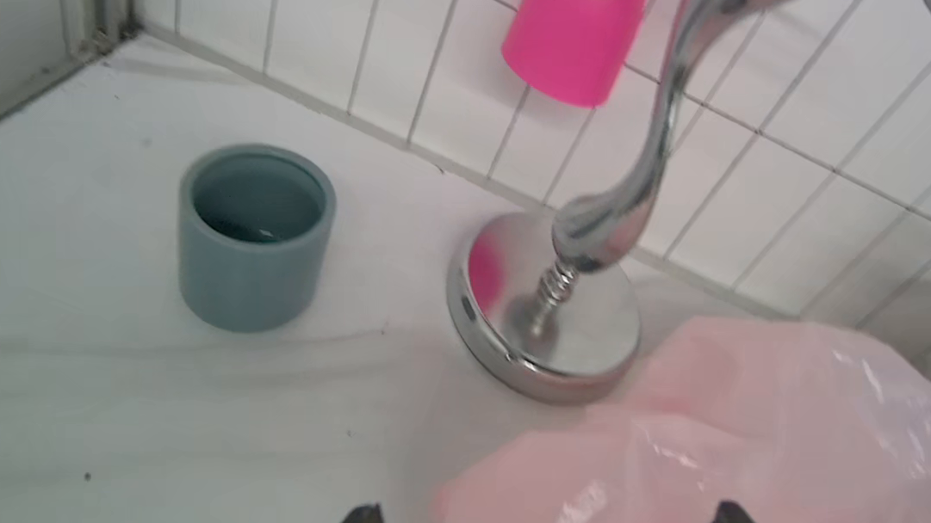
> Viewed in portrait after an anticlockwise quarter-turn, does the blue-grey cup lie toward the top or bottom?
bottom
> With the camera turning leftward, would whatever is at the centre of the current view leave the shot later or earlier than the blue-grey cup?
earlier
